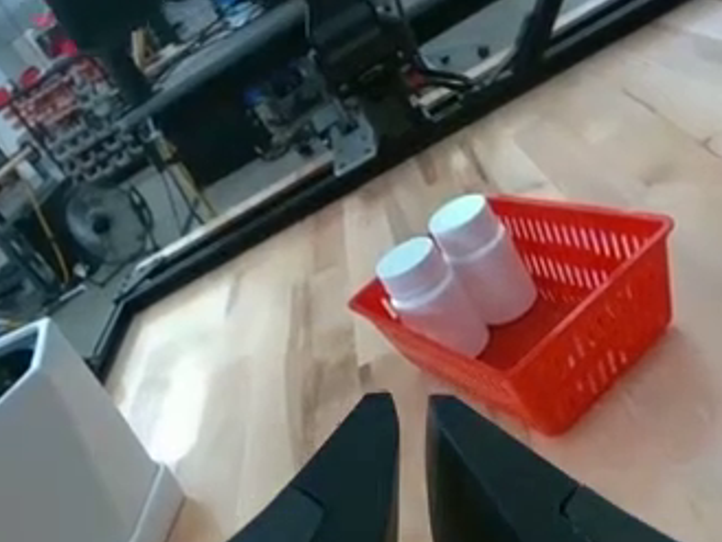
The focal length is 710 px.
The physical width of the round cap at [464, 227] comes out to 0.03 metres.
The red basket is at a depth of 0.32 metres.
